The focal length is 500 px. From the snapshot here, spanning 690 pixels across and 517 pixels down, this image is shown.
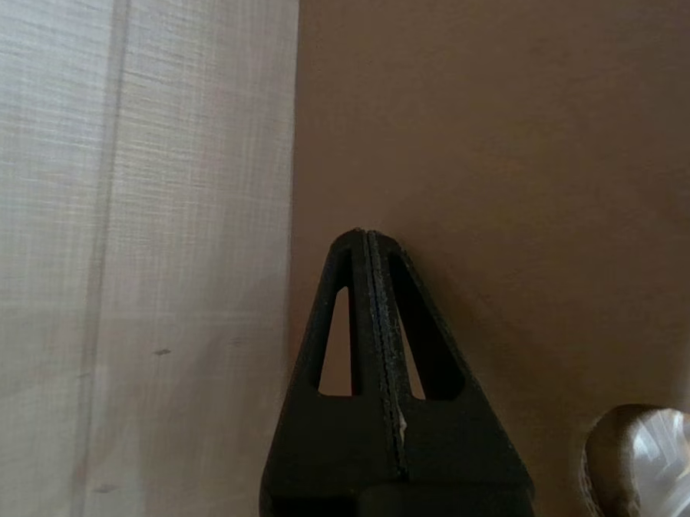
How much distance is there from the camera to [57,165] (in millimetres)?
126

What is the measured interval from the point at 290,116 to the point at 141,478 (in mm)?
129

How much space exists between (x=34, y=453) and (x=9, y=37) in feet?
0.370

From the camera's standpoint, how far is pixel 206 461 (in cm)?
17.3

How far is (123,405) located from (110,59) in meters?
0.101

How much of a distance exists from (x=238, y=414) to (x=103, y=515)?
53 mm

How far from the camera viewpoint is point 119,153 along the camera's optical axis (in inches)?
5.27

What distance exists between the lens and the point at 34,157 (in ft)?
0.402

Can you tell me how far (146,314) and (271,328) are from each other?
4.4 cm

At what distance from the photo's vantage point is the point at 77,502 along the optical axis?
0.149 meters

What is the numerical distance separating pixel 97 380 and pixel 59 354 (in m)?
0.014

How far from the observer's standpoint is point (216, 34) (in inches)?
5.60

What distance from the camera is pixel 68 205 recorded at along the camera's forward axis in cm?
12.9

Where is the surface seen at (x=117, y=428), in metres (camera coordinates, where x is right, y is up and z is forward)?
(-0.072, -0.054, 0.151)

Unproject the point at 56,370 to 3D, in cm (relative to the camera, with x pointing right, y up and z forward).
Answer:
(-8.3, -3.2, 13.7)

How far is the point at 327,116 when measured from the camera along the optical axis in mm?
151

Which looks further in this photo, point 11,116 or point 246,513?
point 246,513

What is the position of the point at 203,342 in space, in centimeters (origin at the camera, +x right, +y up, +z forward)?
(-4.7, -2.8, 16.2)

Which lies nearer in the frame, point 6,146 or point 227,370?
point 6,146

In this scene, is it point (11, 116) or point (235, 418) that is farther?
point (235, 418)

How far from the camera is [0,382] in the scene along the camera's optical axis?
129 mm
